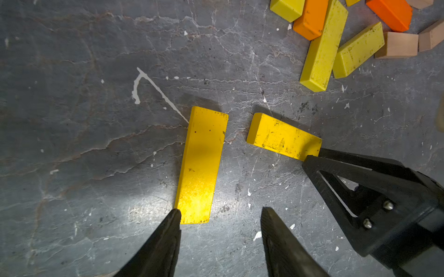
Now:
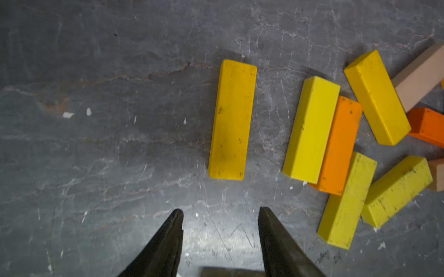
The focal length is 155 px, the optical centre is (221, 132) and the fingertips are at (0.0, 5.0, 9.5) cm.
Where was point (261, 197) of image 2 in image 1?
[250, 31]
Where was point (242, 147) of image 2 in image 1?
out of view
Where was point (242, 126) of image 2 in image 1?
out of view
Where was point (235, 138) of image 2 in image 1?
out of view
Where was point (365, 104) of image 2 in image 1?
out of view
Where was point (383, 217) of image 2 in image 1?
[350, 66]
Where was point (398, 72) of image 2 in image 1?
out of view
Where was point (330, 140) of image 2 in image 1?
out of view
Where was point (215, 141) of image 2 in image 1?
out of view
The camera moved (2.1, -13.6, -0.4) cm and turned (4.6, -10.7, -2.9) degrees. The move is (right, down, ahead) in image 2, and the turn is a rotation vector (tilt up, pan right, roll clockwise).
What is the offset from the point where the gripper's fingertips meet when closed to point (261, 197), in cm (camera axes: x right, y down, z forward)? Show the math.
Same point in image 1: (250, 31)
Lens distortion: small
Corrected for the turn = (250, 31) rotated by (-4.6, 10.7, 2.9) degrees = (284, 45)
Disparity in y = 45 - 197 = -152 px
Pixels from centre = 45 - 132 = -87 px
Depth = (focal length × move down - pixels from centre × move ahead) / disparity = (155 × (-13.6) - (-87) × (-0.4)) / (-152) = (-2108 - 34.8) / (-152) = -2142.8 / (-152) = 14.1 cm
Right of the camera ≈ 3.6 cm
Down from the camera ≈ 5.6 cm
From the fingertips = (right, down, depth) - fingertips = (3.6, 5.6, 14.1) - (0.0, 5.0, 9.5) = (3.6, 0.6, 4.6) cm
Between the fingers? no
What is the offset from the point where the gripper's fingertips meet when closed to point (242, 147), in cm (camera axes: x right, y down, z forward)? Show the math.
Same point in image 1: out of view, so can't triangulate
Depth by eye ≈ 13.0 cm
Right of the camera = (x - centre x) × depth / focal length = (242 - 221) × 13.0 / 155 = 1.8 cm
Down from the camera = (y - centre y) × depth / focal length = (147 - 132) × 13.0 / 155 = 1.3 cm
From the fingertips = (right, down, depth) - fingertips = (1.8, 1.3, 13.0) - (0.0, 5.0, 9.5) = (1.8, -3.7, 3.5) cm
Between the fingers? no
